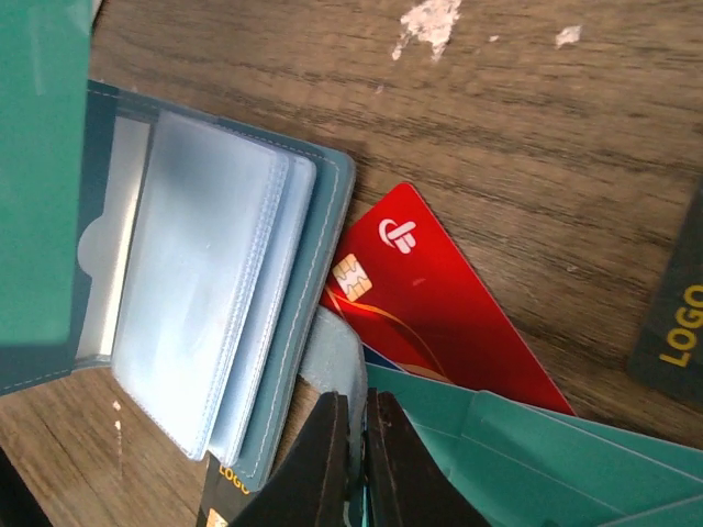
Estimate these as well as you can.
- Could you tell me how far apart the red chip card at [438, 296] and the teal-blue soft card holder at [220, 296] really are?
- Roughly 6.0 cm.
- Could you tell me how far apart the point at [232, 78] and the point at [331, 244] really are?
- Roughly 6.9 cm.
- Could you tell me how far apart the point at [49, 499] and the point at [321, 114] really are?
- Roughly 23.7 cm.
